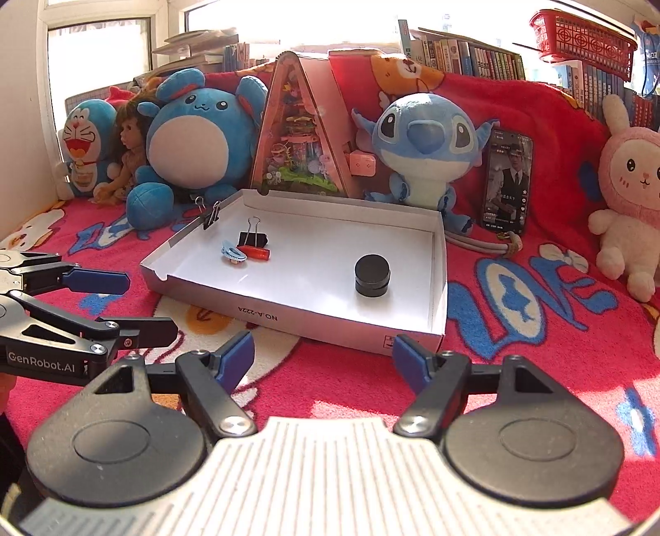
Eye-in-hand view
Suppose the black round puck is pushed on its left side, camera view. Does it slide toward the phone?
yes
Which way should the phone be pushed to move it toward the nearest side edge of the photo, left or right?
right
